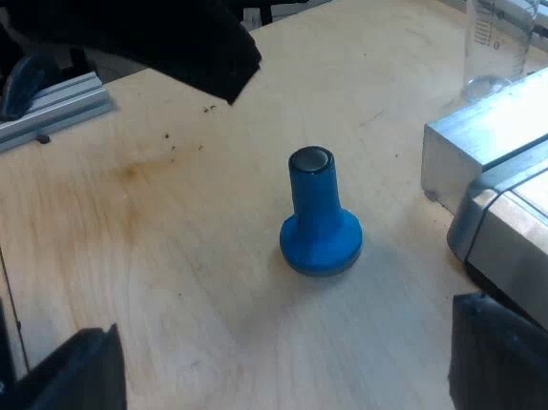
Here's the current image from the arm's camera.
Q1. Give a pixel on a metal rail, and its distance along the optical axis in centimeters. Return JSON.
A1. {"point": [38, 108], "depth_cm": 49.6}

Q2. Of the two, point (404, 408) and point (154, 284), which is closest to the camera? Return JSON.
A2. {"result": "point (404, 408)"}

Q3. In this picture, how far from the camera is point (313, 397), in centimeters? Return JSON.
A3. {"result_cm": 29.0}

